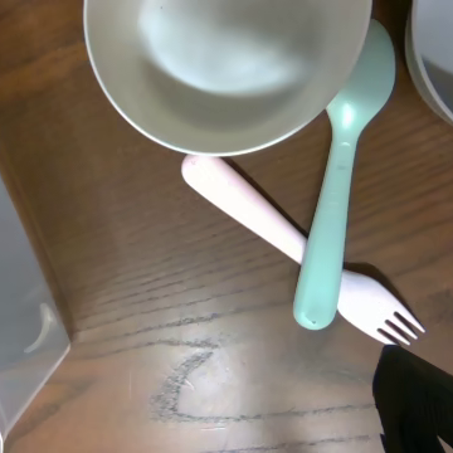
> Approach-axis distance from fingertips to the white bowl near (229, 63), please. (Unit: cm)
About 15.9 cm
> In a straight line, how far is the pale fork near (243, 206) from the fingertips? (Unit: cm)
About 14.1 cm
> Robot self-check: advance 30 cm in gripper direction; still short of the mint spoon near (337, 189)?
No
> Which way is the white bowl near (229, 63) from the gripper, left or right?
Right
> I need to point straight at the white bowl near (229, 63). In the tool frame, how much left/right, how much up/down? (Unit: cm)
Right 2.8 cm, up 5.9 cm
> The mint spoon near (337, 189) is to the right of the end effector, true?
Yes
